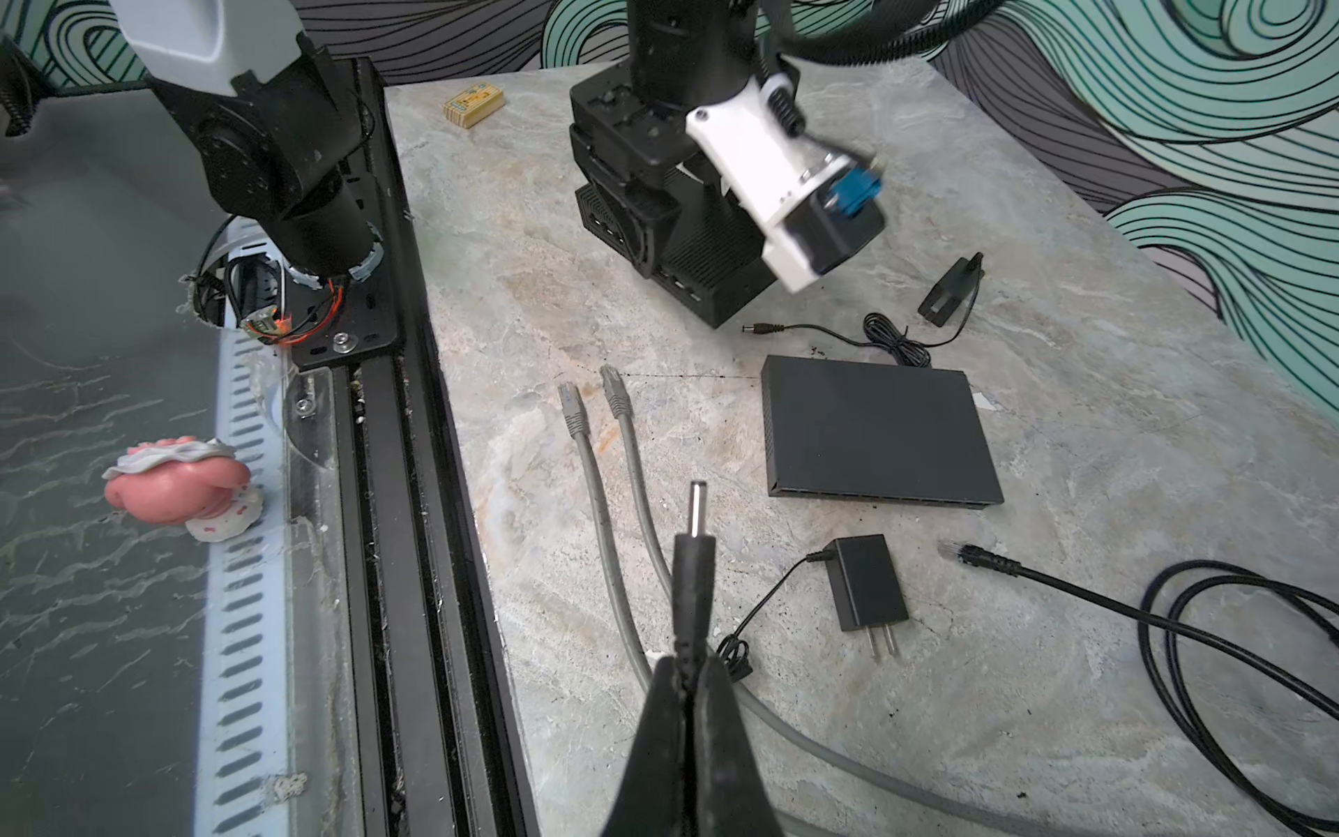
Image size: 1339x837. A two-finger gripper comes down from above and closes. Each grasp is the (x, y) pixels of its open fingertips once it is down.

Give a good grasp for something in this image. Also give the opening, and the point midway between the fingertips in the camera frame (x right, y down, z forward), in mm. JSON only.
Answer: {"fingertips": [[994, 543], [997, 592]], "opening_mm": 31, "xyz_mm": [207, 99, 320]}

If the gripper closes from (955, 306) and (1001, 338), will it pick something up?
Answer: No

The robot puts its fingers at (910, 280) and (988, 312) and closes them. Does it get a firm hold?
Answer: Yes

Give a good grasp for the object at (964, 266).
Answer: [[928, 278], [973, 310]]

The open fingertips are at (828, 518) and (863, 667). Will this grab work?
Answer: Yes

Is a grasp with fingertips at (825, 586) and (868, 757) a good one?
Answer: No

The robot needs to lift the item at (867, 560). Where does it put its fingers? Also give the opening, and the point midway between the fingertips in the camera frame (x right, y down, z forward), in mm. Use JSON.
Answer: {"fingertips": [[789, 584], [923, 596]], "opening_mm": 87, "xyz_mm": [107, 106, 300]}

